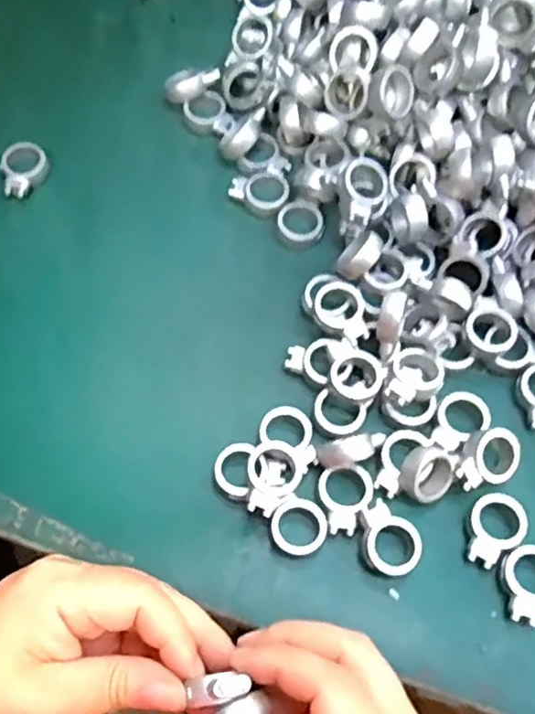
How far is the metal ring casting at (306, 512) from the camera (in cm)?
30.5
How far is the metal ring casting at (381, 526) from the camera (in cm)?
30.0
